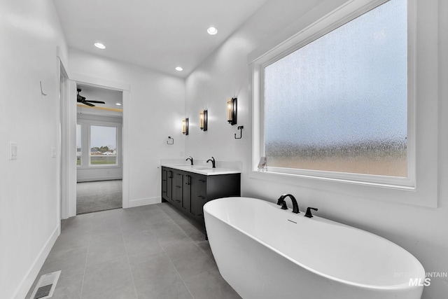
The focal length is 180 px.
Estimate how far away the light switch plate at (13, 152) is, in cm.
128.3
